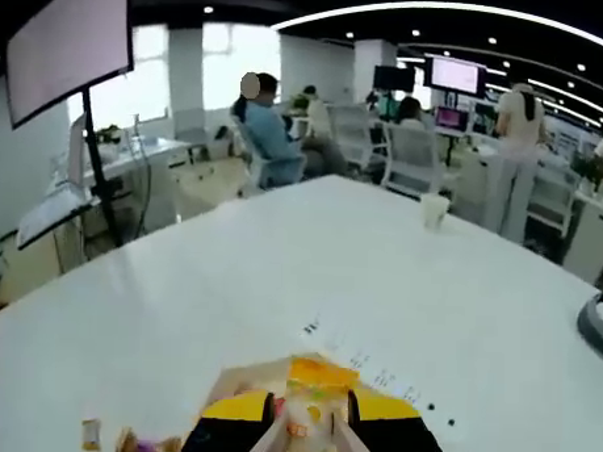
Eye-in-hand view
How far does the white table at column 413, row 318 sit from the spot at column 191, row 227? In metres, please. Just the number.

0.538

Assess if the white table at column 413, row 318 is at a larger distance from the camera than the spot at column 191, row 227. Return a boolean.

False

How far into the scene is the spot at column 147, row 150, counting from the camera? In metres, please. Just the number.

1.920

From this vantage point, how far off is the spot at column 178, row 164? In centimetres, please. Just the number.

419.0

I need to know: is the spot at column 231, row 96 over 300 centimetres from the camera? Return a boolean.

True

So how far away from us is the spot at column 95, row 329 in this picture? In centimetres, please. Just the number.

34.4

